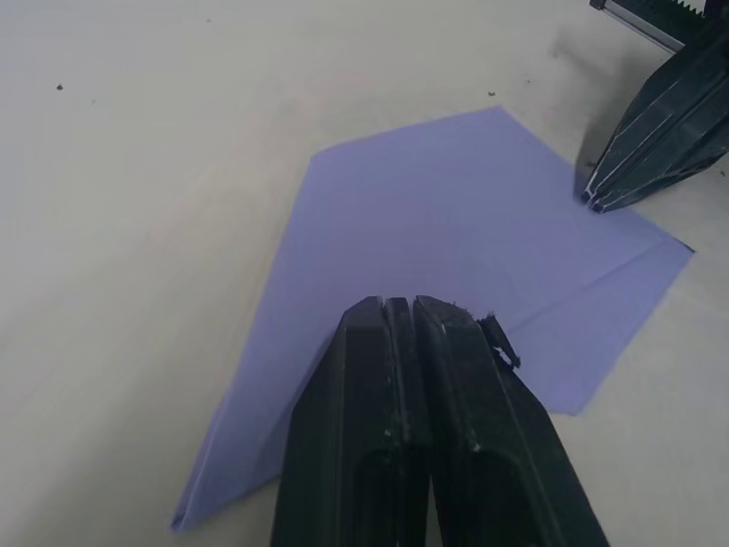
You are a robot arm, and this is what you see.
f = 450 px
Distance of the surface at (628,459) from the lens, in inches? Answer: 3.6
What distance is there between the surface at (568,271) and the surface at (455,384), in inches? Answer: 2.6
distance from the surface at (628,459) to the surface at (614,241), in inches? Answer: 2.3
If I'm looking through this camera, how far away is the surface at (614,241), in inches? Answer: 4.8
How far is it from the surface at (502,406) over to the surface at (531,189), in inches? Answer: 3.5
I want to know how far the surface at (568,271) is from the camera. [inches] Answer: 4.5
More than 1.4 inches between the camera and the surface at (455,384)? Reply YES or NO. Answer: YES
